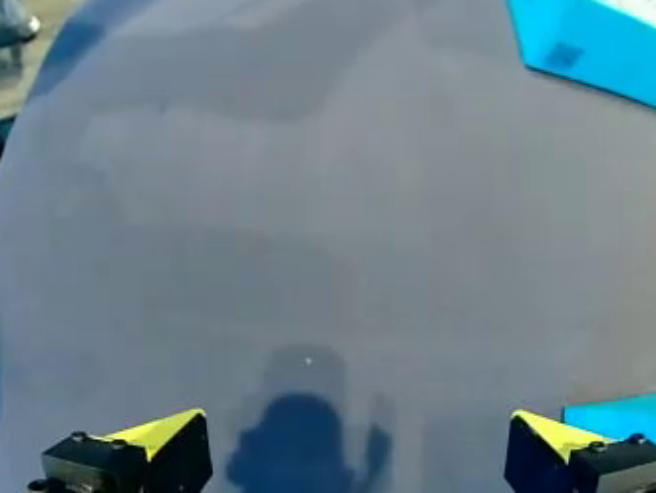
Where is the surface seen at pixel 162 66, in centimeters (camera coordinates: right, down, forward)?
(-19.7, -21.2, 43.4)

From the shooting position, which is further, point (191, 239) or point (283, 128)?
point (283, 128)

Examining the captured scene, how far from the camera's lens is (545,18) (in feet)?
1.308

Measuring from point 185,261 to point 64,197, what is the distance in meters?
0.166

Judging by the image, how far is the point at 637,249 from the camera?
1.286 feet

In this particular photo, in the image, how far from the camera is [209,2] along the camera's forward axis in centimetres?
46.9

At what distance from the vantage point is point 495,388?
34.4 centimetres

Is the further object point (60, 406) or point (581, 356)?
point (581, 356)

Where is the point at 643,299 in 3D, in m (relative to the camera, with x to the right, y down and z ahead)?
(0.355, 0.056, 0.374)

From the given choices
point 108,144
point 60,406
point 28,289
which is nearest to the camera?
point 60,406

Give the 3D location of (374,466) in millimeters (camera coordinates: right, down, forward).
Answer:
(38, 187, 321)

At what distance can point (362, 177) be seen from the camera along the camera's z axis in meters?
0.399

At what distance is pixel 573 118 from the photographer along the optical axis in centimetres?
44.0

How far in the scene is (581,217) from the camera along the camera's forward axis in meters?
0.399

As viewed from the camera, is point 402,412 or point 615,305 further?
point 615,305

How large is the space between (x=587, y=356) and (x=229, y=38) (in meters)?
0.532

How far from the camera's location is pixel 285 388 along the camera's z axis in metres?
0.339

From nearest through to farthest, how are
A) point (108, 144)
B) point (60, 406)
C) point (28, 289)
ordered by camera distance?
point (60, 406)
point (28, 289)
point (108, 144)

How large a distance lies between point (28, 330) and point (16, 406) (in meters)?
0.080

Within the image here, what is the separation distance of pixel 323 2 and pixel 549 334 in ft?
1.544

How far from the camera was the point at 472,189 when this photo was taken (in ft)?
1.316

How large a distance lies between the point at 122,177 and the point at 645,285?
585mm

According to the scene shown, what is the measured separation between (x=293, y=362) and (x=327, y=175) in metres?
0.176
